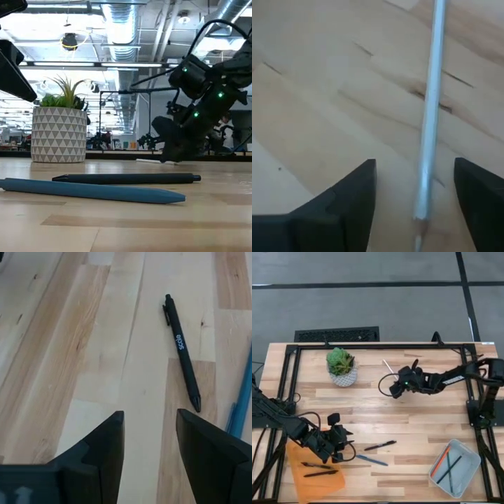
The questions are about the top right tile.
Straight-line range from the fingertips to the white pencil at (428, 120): 2.7 cm.
